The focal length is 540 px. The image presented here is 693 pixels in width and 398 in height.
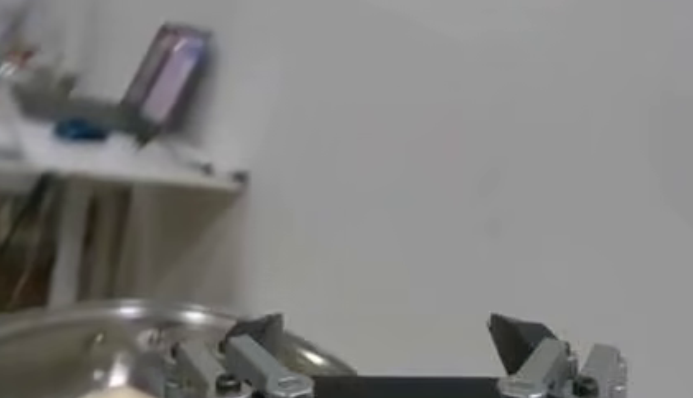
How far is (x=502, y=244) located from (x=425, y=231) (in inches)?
4.29

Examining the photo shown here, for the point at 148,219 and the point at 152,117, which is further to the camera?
the point at 148,219

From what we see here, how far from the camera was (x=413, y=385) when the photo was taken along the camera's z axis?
0.520 ft

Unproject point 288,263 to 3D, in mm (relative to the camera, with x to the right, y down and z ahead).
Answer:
(-89, 101, 846)

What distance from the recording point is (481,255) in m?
0.540

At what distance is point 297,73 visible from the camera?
87.5cm

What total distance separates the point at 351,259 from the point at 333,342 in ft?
0.396

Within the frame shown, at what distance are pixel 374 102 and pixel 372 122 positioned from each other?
26mm

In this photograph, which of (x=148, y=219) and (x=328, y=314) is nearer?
(x=328, y=314)

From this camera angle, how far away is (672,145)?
39.9cm

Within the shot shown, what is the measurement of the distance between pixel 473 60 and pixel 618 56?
16.2 cm

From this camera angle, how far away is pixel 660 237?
1.307 ft

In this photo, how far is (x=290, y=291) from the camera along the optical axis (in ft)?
2.752

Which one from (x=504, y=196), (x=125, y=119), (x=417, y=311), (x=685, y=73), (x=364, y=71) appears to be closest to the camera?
(x=685, y=73)

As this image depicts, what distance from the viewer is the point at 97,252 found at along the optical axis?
155.5 centimetres

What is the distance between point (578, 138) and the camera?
46.3cm

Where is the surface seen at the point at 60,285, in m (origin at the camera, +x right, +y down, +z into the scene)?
(-0.665, 0.200, 1.266)

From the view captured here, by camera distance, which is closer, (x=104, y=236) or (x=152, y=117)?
(x=152, y=117)

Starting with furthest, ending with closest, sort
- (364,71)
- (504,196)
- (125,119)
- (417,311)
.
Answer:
1. (125,119)
2. (364,71)
3. (417,311)
4. (504,196)

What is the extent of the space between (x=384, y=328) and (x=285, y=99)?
1.408 ft

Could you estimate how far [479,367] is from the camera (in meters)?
0.533

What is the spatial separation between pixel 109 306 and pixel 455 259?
33.4cm

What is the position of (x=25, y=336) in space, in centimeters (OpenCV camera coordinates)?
(-22.3, 9.5, 37.8)
